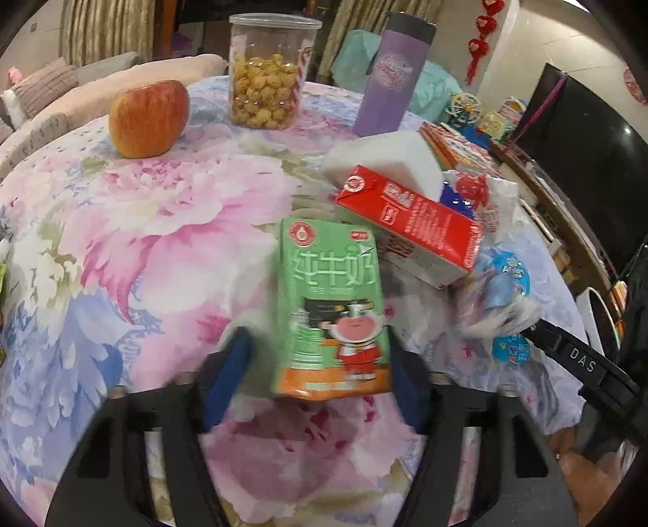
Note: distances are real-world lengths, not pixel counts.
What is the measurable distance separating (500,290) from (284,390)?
12.8 centimetres

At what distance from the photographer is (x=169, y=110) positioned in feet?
0.552

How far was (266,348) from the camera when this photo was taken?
4.59 inches

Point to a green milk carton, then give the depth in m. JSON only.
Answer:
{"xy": [334, 308], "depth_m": 0.105}

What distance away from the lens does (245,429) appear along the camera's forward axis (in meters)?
0.092

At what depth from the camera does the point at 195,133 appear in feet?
0.761

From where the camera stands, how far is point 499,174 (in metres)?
0.331

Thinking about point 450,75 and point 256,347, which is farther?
point 450,75

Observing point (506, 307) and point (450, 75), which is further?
point (450, 75)

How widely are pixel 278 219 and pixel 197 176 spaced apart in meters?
0.085

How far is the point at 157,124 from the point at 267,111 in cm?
13.1

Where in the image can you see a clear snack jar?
(269, 72)

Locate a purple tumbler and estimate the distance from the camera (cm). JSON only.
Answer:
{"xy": [390, 77], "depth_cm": 23.0}

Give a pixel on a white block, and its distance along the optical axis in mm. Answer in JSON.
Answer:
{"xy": [388, 158], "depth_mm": 128}

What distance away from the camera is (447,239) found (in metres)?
0.120

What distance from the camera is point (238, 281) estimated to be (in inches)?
5.26

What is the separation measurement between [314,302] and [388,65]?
0.298m

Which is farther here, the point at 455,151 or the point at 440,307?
the point at 455,151

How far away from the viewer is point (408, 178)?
0.126m

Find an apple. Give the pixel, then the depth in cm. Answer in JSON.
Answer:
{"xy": [150, 118], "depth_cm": 15.9}

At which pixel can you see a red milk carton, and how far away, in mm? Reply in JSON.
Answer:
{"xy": [409, 223], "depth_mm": 124}

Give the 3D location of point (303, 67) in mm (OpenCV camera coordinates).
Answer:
(-9, -223, 215)

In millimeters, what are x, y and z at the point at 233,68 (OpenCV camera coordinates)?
(-87, -220, 203)
